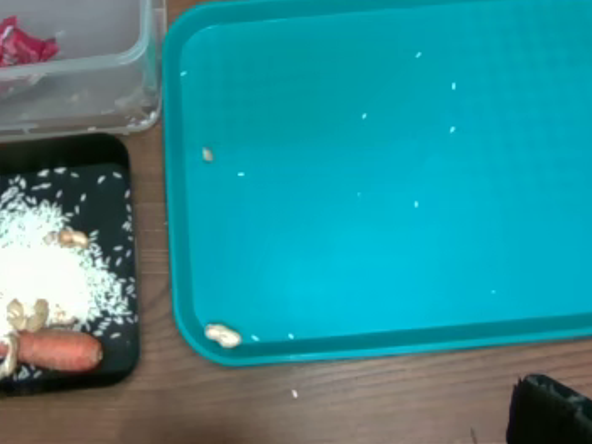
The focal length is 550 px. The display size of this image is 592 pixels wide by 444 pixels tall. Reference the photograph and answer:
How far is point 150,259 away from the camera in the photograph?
425mm

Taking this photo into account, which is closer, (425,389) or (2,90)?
(2,90)

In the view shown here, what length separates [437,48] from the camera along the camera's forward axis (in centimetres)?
47.5

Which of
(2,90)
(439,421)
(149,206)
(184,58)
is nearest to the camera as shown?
(2,90)

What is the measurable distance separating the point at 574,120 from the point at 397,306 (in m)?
0.22

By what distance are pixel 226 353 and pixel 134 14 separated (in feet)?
1.00

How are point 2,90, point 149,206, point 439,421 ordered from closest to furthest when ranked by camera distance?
point 2,90 → point 439,421 → point 149,206

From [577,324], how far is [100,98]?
0.39 m

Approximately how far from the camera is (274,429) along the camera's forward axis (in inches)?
15.79

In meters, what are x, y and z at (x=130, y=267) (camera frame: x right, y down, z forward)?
(-0.129, 0.036, 0.420)

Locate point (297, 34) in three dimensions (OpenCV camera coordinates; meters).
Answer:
(0.001, -0.163, 0.473)

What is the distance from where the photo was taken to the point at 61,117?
1.376ft

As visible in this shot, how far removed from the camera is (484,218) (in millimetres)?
442

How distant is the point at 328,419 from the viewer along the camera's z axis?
404mm

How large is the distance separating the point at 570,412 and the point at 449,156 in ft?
1.27

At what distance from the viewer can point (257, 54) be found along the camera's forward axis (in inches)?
18.38

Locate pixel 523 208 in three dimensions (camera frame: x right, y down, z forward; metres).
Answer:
(0.178, -0.011, 0.445)

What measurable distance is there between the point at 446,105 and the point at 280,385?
0.26 m

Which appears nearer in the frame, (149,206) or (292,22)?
(149,206)

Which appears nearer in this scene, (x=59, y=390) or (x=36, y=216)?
(x=59, y=390)

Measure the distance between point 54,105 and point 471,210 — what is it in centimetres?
33.3

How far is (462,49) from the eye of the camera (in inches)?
18.73

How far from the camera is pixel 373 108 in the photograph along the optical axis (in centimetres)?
45.9
